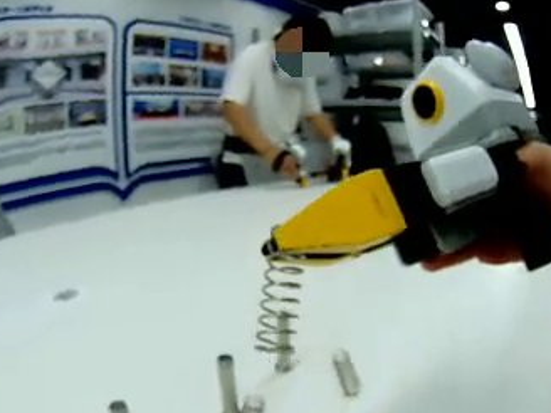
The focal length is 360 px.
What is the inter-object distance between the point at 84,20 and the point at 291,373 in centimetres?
241.0

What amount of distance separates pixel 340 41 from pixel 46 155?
7.281ft

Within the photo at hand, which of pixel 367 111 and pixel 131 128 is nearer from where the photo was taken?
pixel 131 128

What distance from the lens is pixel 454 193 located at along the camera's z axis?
0.13m

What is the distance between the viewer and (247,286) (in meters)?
0.49

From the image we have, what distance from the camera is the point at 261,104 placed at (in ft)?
5.02

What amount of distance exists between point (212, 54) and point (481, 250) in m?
2.80

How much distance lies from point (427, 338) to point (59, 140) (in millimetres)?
2215

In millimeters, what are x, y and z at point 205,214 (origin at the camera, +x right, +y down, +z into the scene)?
(-195, 19, 986)

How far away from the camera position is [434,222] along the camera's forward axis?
137 millimetres

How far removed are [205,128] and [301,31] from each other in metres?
1.45

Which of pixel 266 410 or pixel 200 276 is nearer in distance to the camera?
pixel 266 410

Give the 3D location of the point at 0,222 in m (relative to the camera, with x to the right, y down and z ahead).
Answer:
(-1.190, 0.015, 1.214)

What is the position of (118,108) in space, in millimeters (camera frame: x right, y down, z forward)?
(-1026, -681, 2145)

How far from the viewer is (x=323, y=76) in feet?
8.85

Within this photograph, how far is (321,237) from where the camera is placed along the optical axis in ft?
0.42

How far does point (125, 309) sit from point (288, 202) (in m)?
0.77

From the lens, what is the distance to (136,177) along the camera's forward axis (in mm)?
2335

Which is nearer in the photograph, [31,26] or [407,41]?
[31,26]

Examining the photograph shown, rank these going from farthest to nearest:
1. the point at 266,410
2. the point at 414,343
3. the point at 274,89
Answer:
the point at 274,89
the point at 414,343
the point at 266,410

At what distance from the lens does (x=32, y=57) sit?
1637 millimetres

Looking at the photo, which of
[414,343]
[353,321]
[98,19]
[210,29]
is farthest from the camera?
[210,29]

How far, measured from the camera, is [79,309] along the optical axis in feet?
1.34
